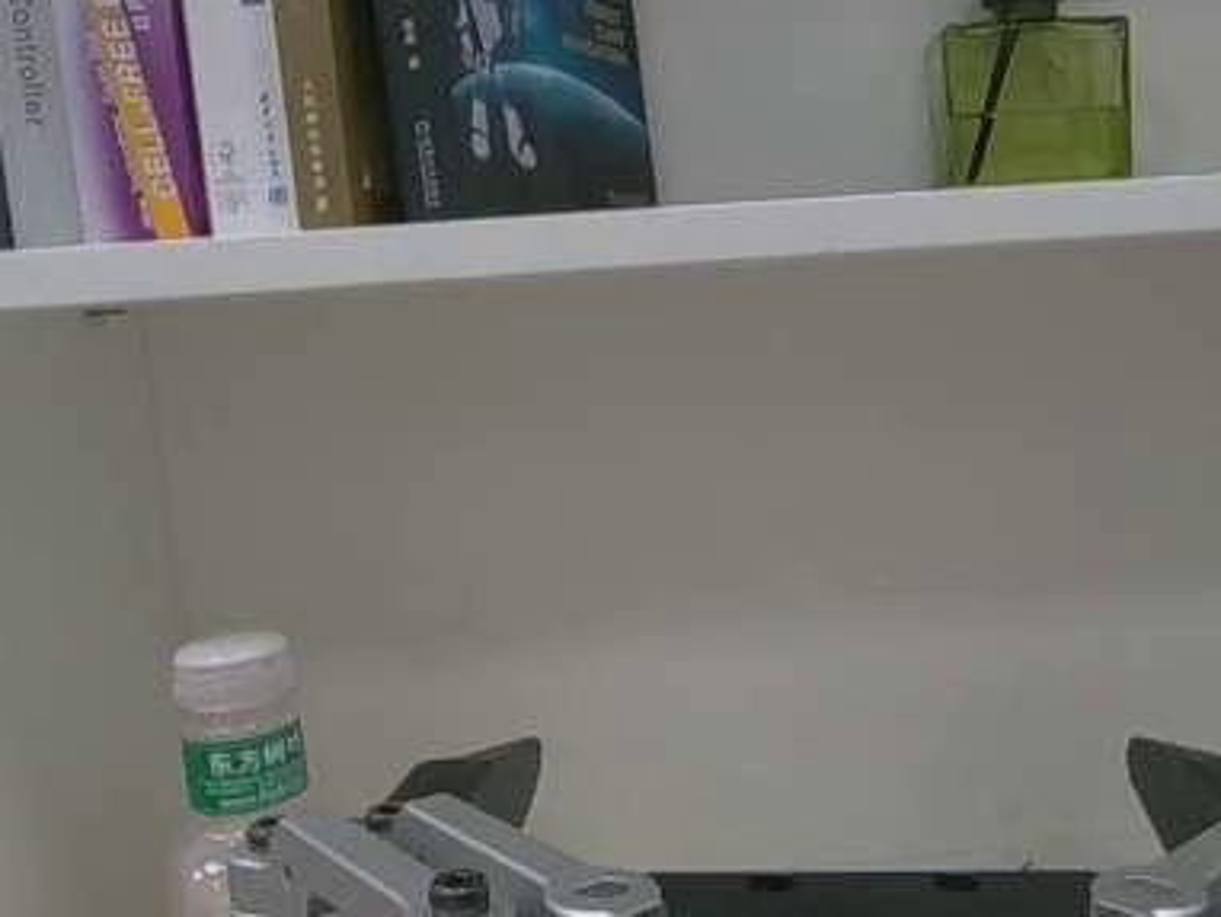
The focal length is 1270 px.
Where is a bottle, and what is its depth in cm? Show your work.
Pixel: (1034, 81)
Edges: (934, 73), (1129, 68)
Size in the image = √((1129 - 934)² + (73 - 68)²) = 195 px
Real size ≈ 9.3 cm
Depth = focal length × real size / size in the image = 1270 × 9.3 / 195 = 60.6 cm
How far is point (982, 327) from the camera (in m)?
0.655
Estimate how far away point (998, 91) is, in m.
0.601
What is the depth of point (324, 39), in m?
0.421
